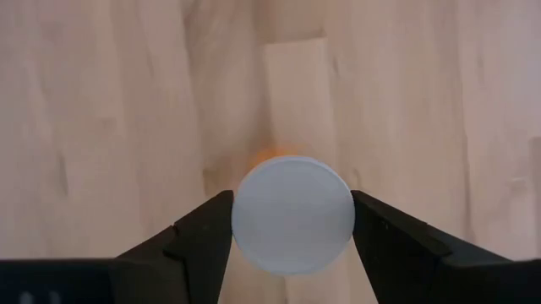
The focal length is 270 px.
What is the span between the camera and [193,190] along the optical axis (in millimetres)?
185

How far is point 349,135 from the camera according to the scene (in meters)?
0.187

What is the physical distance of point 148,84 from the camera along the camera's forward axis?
18.0 centimetres

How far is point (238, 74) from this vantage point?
0.596ft

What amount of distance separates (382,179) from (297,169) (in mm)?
119

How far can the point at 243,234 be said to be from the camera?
0.096 metres

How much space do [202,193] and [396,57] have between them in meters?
0.161

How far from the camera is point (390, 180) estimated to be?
19.0 cm

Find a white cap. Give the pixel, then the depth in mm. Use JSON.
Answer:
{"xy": [294, 214], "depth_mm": 96}

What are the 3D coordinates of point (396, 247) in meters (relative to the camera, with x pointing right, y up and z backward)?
(0.034, -0.026, -0.073)

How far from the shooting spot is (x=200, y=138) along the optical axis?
0.183 metres

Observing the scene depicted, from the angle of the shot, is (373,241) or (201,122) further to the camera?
(201,122)

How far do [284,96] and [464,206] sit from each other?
0.490ft

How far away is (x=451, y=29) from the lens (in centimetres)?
18.5

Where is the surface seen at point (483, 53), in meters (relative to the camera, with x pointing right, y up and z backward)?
(0.148, 0.068, -0.187)

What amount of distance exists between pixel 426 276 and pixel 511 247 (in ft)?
0.648

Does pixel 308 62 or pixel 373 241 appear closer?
pixel 373 241
